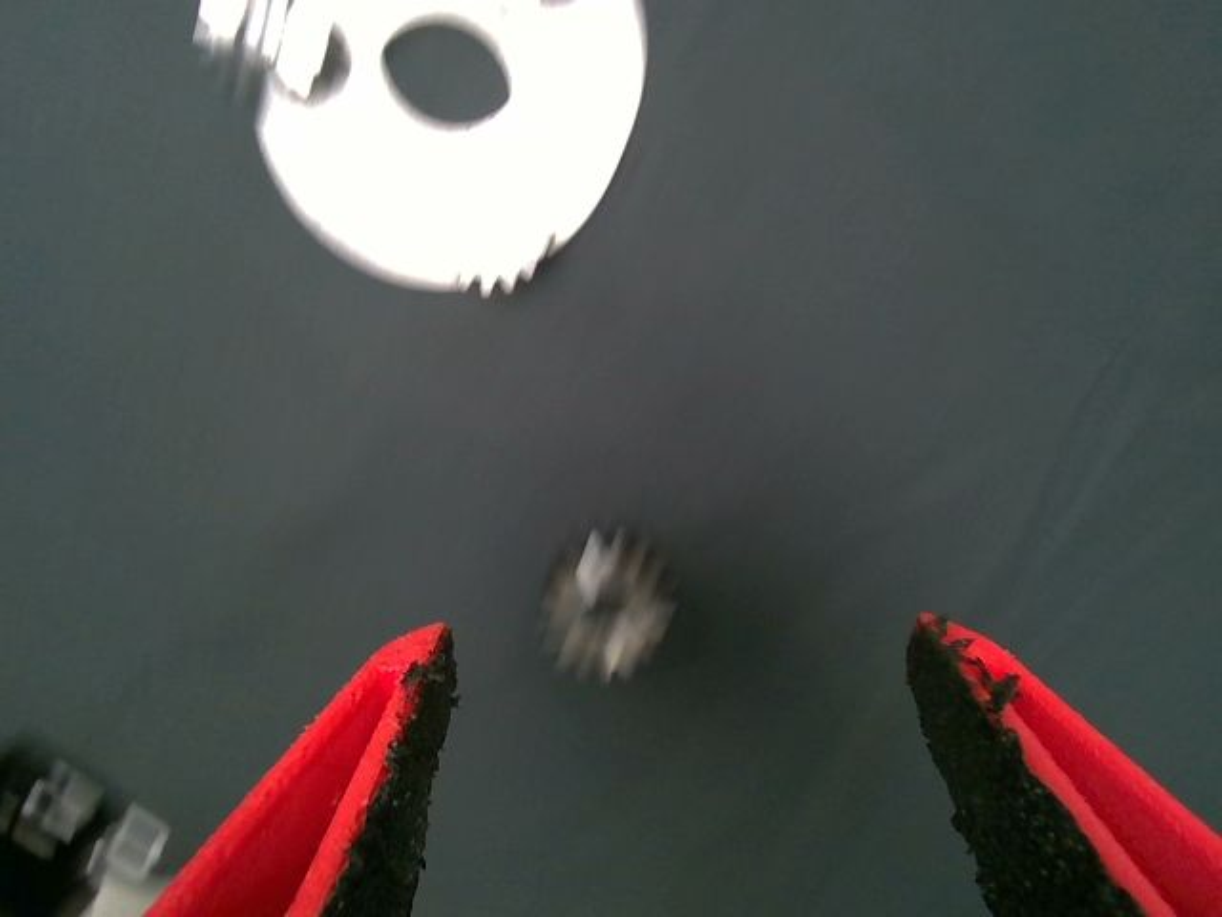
For my lab report, what is the width of the larger gear in meters? Roughly is fine. Leave out the unit.
Answer: 0.05
What's the straight distance from the plate over to the larger gear in meters? Roughly is fine. Leave out the unit.
Answer: 0.17
